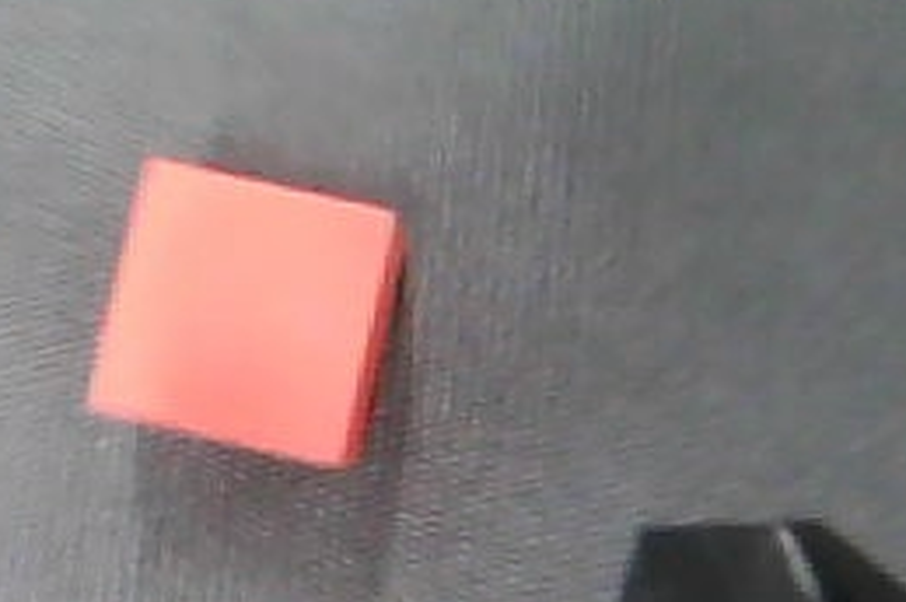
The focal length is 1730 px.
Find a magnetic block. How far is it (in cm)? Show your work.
Location: (253, 295)
Endpoints: (116, 283), (382, 343)
Size in the image = √((382 - 116)² + (343 - 283)²) = 273 px
Actual size ≈ 3.5 cm
Distance = focal length · actual size / size in the image = 1730 · 3.5 / 273 = 22.2 cm
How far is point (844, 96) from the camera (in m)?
0.250
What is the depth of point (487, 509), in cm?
24.7
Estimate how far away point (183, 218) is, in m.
0.224
